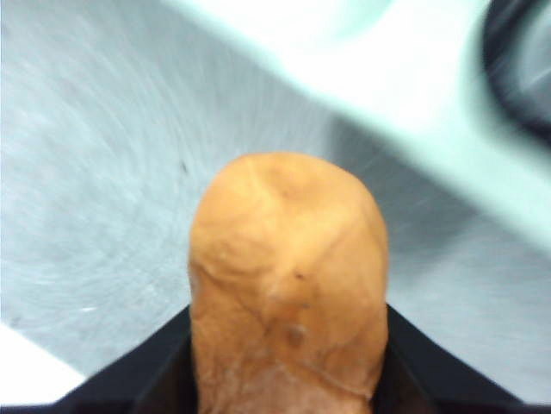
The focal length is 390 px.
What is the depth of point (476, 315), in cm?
18.5
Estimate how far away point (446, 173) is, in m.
0.169
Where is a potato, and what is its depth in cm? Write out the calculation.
Pixel: (287, 241)
Endpoints: (190, 283), (386, 283)
Apparent size = 386 - 190 = 196 px
Physical size ≈ 4.7 cm
Depth = focal length · physical size / apparent size = 390 · 4.7 / 196 = 9.4 cm
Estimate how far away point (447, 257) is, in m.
0.180
